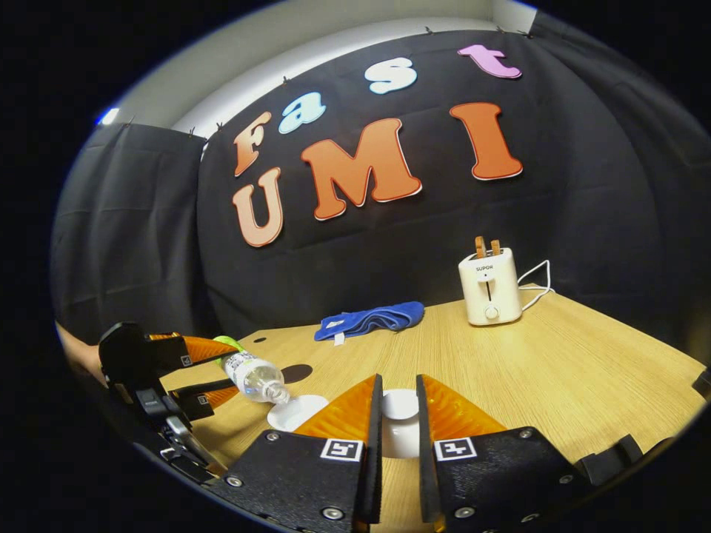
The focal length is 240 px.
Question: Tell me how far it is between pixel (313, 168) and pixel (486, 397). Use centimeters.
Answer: 85.8 cm

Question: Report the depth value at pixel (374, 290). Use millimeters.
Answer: 743 mm

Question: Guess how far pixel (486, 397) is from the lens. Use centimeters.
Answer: 20.4 cm

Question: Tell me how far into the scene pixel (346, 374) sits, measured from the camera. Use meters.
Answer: 0.395 m

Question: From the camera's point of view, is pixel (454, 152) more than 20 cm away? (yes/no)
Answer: yes

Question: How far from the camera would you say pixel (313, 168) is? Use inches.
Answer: 30.5 in

